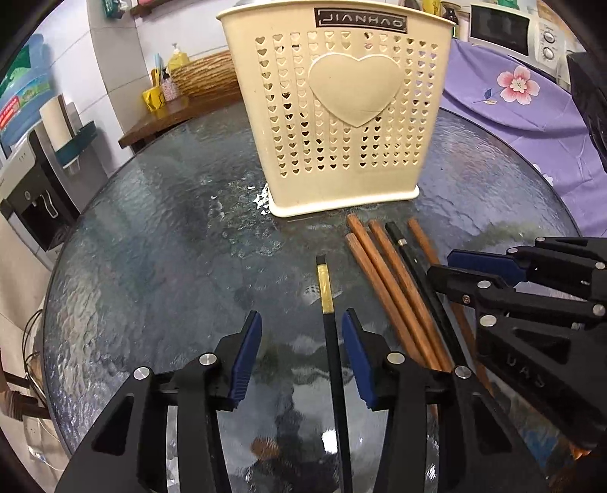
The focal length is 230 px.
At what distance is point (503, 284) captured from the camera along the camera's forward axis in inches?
3.07

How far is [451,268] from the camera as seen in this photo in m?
0.110

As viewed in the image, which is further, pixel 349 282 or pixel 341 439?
pixel 349 282

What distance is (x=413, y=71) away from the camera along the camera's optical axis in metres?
0.096

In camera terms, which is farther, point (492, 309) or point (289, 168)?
point (289, 168)

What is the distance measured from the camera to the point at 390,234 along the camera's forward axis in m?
0.163

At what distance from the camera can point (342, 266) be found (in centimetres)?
15.5

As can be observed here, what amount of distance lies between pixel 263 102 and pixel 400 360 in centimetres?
14.1

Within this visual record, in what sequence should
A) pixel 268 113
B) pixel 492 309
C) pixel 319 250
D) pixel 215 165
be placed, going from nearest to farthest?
pixel 492 309 → pixel 268 113 → pixel 319 250 → pixel 215 165

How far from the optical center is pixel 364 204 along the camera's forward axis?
187 mm

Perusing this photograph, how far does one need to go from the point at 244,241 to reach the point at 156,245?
0.302ft

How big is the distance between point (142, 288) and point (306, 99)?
18.3 centimetres

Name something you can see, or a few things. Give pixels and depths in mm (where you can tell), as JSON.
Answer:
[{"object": "glass table", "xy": [159, 266]}, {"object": "cream perforated plastic holder", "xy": [342, 114], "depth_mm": 121}, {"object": "black gold-banded chopstick", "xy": [334, 364], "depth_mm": 116}, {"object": "chopsticks", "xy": [391, 281], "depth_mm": 135}]

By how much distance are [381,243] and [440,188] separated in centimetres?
11.1

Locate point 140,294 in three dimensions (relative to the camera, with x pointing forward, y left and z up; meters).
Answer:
(0.154, 0.131, -0.032)

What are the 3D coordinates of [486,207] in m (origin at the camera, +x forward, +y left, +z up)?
(0.178, -0.186, 0.048)

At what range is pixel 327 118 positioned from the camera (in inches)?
4.87

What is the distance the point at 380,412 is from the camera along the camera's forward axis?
0.097m
